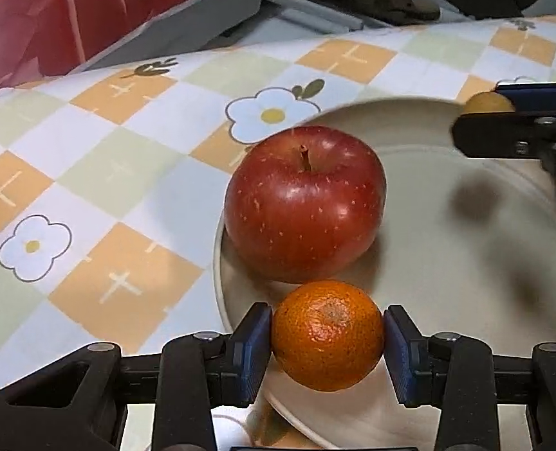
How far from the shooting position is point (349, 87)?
11.83 inches

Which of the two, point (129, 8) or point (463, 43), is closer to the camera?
point (463, 43)

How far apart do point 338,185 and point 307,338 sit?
5.9cm

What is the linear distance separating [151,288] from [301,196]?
8.9cm

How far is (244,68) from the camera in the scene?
1.033 ft

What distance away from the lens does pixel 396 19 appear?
120.0 centimetres

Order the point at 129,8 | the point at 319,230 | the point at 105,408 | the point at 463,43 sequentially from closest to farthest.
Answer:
the point at 105,408 → the point at 319,230 → the point at 463,43 → the point at 129,8

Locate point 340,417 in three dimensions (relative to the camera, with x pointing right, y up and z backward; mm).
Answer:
(22, -71, -165)

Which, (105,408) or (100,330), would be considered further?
(100,330)

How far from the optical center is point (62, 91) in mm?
306

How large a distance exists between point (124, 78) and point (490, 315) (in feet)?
0.898

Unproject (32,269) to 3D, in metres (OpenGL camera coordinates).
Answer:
(-0.123, -0.023, -0.217)

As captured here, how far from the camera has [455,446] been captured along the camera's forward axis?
0.206 ft

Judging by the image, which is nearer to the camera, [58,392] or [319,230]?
[58,392]

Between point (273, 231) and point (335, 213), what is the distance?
23mm

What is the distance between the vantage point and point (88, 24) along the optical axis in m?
0.770

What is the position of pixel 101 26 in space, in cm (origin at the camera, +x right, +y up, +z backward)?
(-33.8, 36.6, -80.2)

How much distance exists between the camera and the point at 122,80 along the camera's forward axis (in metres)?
0.311

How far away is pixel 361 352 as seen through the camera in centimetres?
13.6

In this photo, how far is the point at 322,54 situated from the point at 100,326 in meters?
0.236

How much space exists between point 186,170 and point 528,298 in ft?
0.610

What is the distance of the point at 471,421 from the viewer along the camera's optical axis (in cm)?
6.9

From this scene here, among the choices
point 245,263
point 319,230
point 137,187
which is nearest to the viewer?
point 319,230
